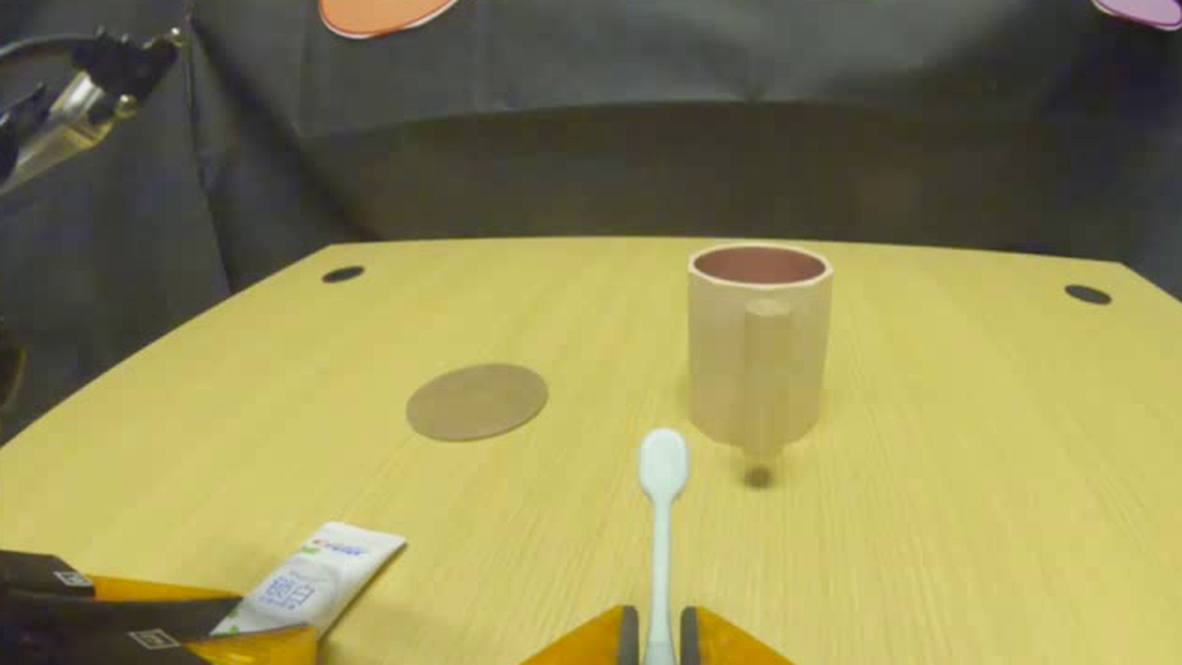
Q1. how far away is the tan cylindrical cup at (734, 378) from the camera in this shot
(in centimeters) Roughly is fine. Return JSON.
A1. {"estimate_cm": 29}

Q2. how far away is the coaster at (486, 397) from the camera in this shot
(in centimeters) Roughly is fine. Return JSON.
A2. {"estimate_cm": 36}

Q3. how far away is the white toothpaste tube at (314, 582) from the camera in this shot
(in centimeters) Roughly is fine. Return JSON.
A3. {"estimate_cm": 19}

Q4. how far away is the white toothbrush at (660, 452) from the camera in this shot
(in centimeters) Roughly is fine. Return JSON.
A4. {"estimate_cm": 20}

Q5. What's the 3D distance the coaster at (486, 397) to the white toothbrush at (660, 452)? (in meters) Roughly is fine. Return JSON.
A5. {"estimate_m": 0.20}

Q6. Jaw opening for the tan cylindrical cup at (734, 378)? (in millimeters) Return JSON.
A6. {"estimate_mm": 69}

